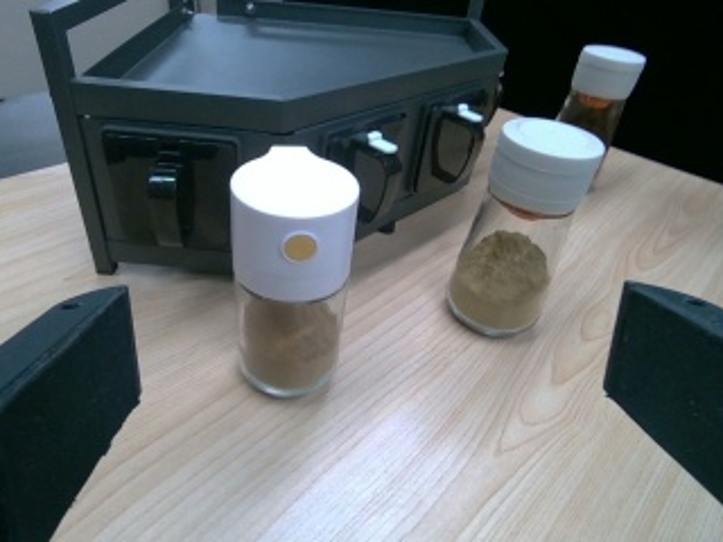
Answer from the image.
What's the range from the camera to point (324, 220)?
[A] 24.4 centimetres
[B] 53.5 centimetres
[A] 24.4 centimetres
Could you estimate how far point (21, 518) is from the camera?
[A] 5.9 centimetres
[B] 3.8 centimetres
[A] 5.9 centimetres
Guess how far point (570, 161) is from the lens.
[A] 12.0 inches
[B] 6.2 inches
[A] 12.0 inches
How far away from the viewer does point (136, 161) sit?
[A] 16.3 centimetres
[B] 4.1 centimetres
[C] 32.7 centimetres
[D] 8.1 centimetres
[C] 32.7 centimetres
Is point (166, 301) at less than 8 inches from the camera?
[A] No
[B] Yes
[A] No
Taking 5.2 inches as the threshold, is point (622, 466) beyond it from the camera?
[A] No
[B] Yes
[B] Yes
